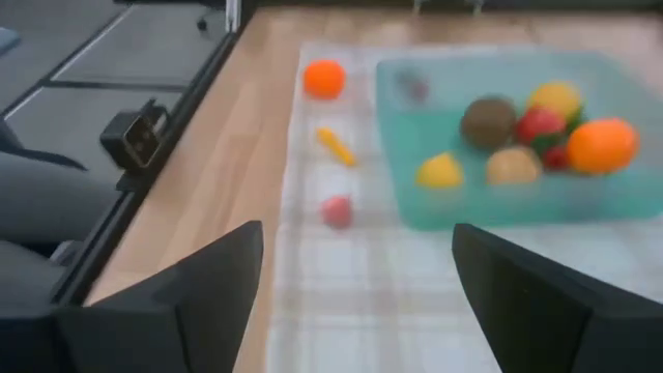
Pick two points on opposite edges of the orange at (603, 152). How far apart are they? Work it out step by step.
True size ≈ 5.1 cm
Edge pixels: (603, 119), (603, 173)
Apparent size = 173 − 119 = 54 px
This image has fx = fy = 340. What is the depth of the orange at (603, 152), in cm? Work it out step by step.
Depth = focal length × true size ÷ apparent size = 340 × 5.1 ÷ 54 = 32.1 cm
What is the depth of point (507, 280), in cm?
8.3
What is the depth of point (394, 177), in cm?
34.1
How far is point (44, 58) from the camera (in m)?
2.26
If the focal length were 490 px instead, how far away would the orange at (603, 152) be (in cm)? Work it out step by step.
Depth = focal length × true size ÷ apparent size = 490 × 5.1 ÷ 54 = 46.3 cm
